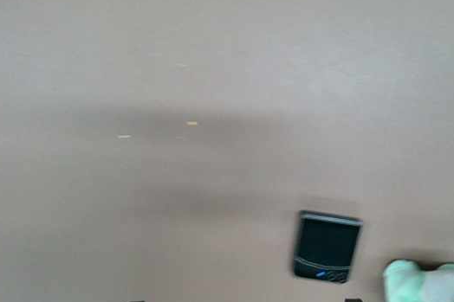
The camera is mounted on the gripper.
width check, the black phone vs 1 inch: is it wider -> yes
